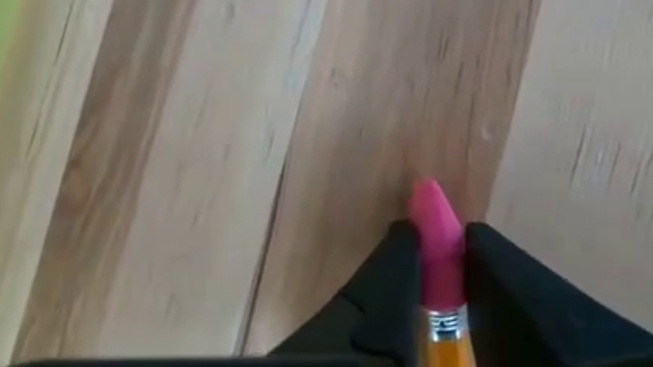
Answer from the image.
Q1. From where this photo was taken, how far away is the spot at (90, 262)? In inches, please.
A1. 4.6

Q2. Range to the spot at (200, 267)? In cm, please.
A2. 11.5

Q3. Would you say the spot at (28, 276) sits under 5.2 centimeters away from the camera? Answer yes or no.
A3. no

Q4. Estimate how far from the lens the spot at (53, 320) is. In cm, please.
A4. 11.8

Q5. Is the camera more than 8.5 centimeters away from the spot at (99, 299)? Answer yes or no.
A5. yes

